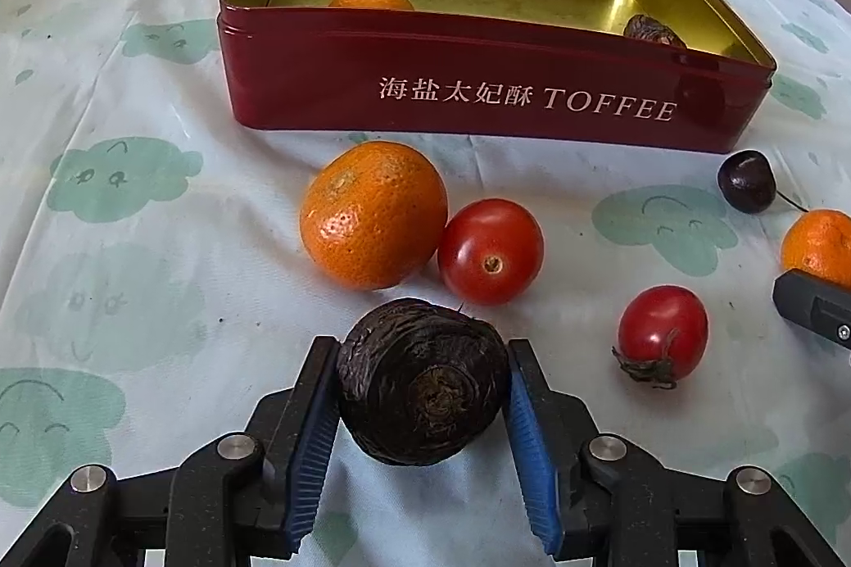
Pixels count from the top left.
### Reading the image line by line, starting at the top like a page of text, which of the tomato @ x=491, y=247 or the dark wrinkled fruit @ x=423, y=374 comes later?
the dark wrinkled fruit

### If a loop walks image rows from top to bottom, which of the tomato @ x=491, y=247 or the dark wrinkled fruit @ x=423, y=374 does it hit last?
the dark wrinkled fruit

